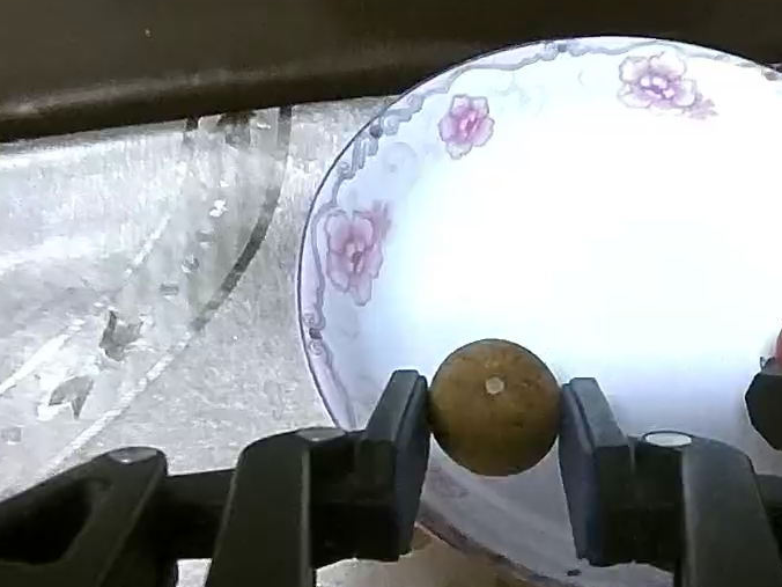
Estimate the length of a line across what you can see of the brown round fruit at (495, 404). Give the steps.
True size: about 2.3 cm
Opposite edges: (495, 339), (495, 477)
Size in the image = 477 - 339 = 138 px
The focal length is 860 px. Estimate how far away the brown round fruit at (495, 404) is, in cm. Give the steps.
Depth = focal length * true size / size in the image = 860 * 2.3 / 138 = 14.3 cm
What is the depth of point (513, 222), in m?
0.247
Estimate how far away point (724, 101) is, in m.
0.266
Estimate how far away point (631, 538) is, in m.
0.101
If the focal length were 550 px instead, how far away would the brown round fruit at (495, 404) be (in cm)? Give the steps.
Depth = focal length * true size / size in the image = 550 * 2.3 / 138 = 9.2 cm
